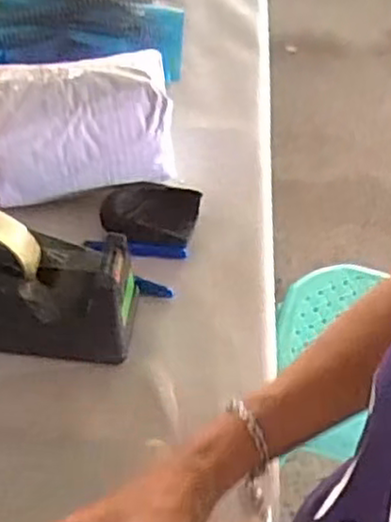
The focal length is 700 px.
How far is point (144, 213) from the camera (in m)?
0.660
